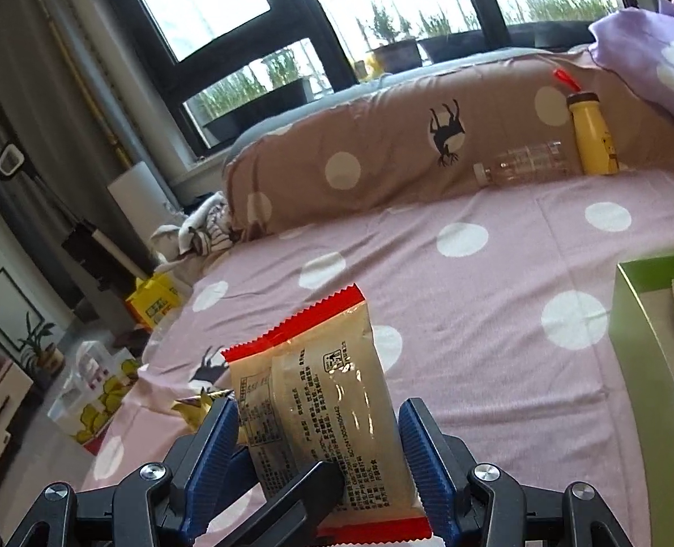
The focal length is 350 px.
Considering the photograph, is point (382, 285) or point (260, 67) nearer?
point (382, 285)

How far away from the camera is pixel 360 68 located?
113.4 cm

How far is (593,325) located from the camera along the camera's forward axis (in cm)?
24.6

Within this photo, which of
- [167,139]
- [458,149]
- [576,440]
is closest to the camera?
[576,440]

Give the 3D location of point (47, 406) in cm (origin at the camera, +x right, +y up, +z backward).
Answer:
(-164.8, -70.7, -136.5)

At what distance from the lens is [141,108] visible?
3.605 feet

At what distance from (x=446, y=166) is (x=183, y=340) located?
20.07 inches

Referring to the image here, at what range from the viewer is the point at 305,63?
3.744 ft

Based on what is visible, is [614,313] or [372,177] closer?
[614,313]

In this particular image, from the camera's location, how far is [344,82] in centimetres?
111.5

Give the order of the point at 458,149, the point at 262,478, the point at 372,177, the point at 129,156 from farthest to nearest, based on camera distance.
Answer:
the point at 129,156, the point at 372,177, the point at 458,149, the point at 262,478

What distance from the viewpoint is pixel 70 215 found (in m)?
1.101

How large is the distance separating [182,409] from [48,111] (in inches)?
59.45

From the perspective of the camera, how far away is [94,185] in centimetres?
118.5

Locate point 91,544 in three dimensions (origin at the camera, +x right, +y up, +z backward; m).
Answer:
(-0.060, -0.064, -0.049)

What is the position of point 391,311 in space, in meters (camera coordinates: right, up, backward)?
(0.058, -0.040, -0.368)

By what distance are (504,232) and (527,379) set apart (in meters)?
0.218

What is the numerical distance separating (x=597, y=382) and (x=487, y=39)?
3.957 feet

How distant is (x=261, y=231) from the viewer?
70.9 centimetres

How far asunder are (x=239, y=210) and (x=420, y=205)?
383 millimetres

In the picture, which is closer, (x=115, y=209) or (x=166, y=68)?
(x=166, y=68)

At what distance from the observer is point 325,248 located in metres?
0.528

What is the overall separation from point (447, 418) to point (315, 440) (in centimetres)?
16.9
